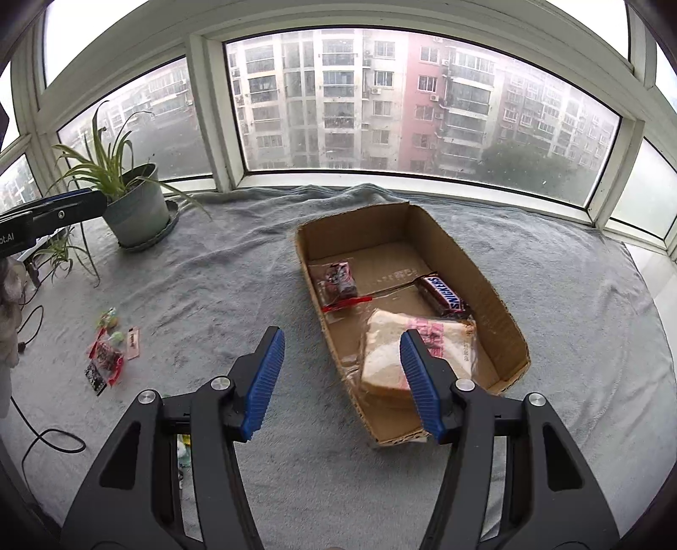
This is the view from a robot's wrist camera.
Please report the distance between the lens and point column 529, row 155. In this image, the depth of point column 529, row 155 is roughly 39 centimeters.
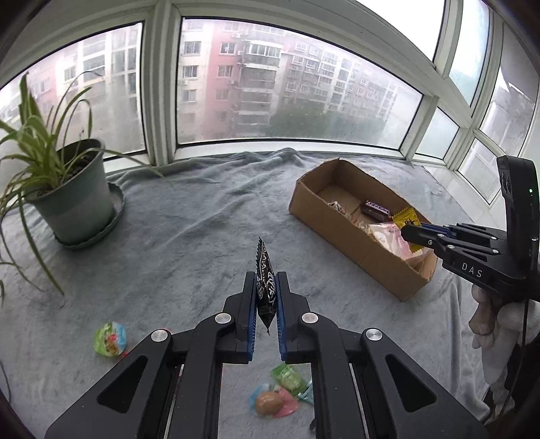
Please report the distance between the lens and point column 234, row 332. In this image, the depth of point column 234, row 332 is roughly 7 centimeters.
